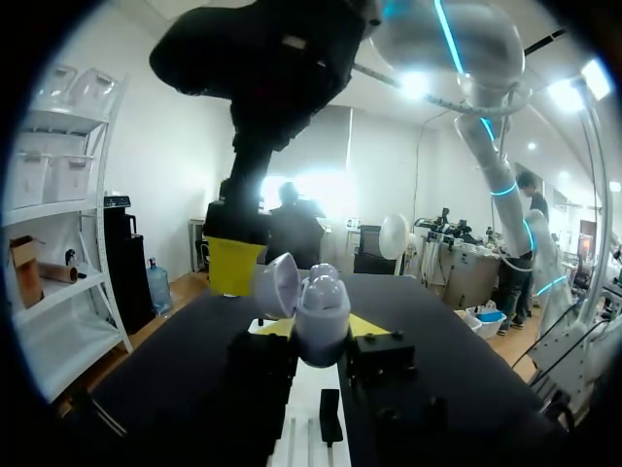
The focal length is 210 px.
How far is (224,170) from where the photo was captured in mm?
2799

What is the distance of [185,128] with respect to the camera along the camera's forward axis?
1743 millimetres

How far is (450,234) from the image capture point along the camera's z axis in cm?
180.1

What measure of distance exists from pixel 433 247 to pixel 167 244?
3.029 meters

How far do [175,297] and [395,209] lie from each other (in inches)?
114.90

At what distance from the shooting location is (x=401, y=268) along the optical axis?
1.557 metres

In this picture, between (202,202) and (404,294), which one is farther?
(202,202)

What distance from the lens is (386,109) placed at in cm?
244.6

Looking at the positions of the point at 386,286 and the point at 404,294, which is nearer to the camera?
the point at 404,294

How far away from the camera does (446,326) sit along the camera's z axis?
0.383 m

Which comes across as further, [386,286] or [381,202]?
[381,202]

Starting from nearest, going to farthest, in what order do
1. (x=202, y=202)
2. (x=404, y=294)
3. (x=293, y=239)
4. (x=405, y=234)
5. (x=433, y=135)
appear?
(x=404, y=294), (x=405, y=234), (x=293, y=239), (x=202, y=202), (x=433, y=135)

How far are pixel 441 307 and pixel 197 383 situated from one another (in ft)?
1.925

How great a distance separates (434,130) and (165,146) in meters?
3.672

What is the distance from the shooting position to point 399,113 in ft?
8.083

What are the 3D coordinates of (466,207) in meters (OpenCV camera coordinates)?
(2.336, -0.486, 2.652)

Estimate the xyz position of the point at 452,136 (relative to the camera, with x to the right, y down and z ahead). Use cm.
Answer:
(213.9, -163.9, 250.5)

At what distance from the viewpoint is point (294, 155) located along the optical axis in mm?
2698

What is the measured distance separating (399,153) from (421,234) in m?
1.217

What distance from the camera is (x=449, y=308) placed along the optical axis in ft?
1.539

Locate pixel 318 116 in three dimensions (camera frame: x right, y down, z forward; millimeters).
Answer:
(-28, -1763, 2594)

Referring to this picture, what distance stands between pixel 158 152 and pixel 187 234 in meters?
1.057

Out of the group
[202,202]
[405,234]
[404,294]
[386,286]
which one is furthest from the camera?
[202,202]
